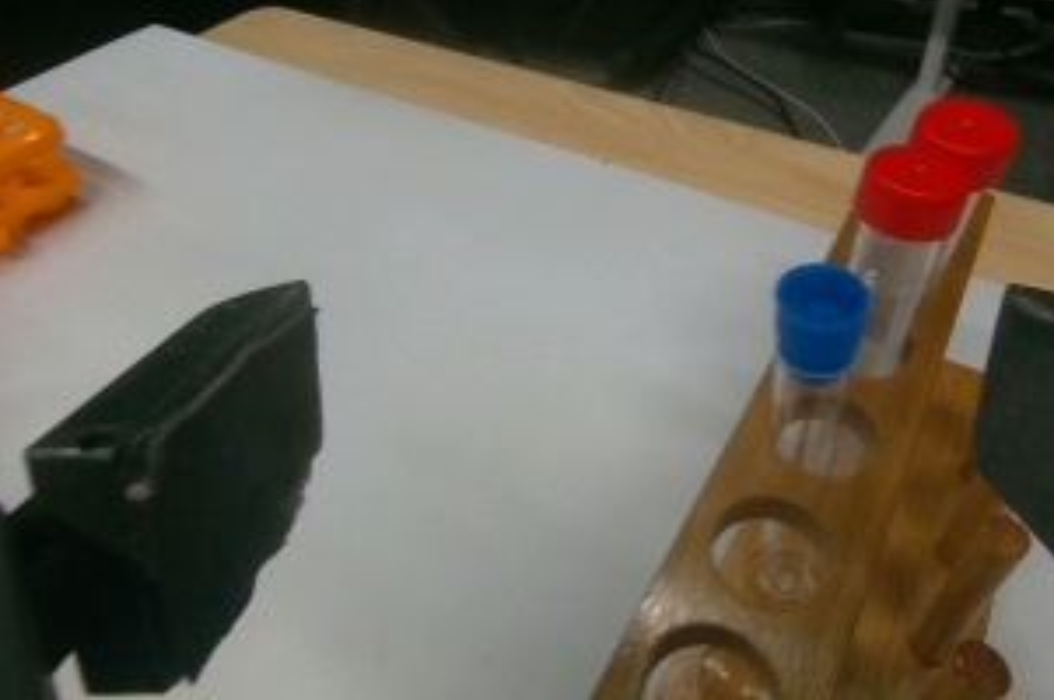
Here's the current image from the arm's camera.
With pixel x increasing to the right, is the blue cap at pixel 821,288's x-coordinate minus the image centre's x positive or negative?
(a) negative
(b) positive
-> b
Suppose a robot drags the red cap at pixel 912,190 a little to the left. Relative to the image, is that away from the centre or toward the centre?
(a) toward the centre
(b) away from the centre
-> a
